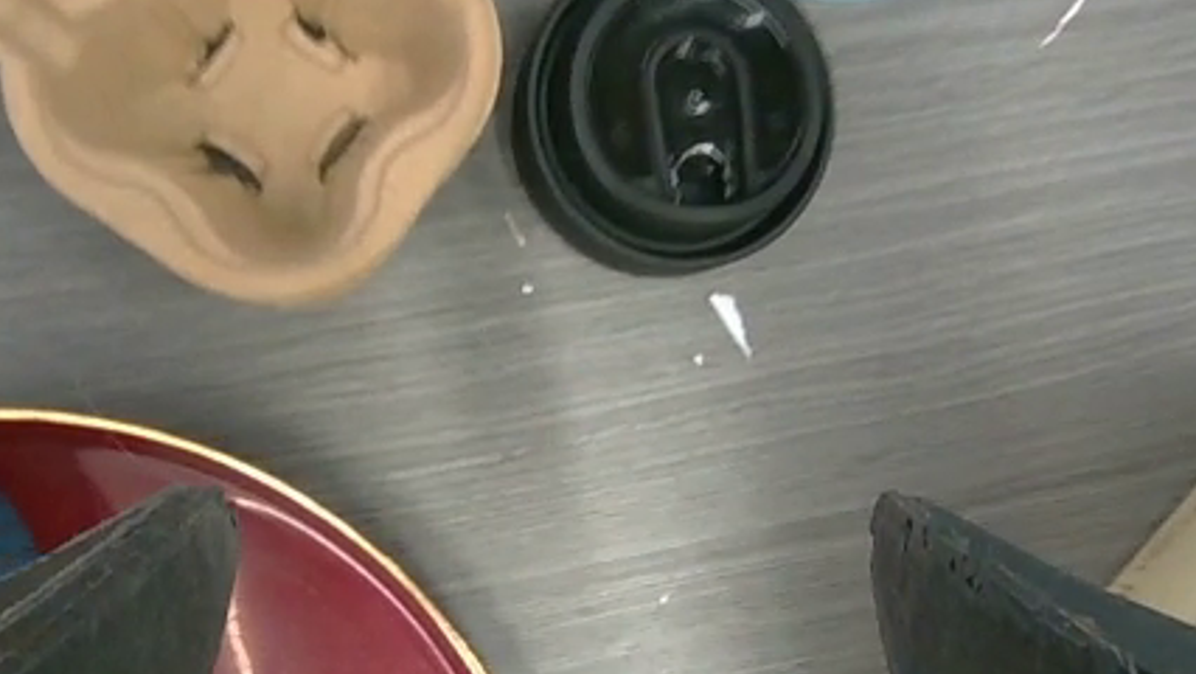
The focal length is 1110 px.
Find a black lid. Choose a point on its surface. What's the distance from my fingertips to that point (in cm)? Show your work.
Where the fingertips would meet: pixel (550, 514), depth ≈ 14.9 cm
Black lid: pixel (675, 108), depth ≈ 28.9 cm
Forward = object depth - fingertip depth = 28.9 - 14.9 = 14.0 cm
Right of the fingertips ≈ 3.0 cm
Down from the fingertips ≈ -8.9 cm
Straight-line distance = √(forward² + right² + down²) = √(14.0² + 3.0² + (-8.9)²) = 16.9 cm
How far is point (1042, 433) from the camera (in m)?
0.345
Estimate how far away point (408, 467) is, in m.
0.326
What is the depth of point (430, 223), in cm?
32.6
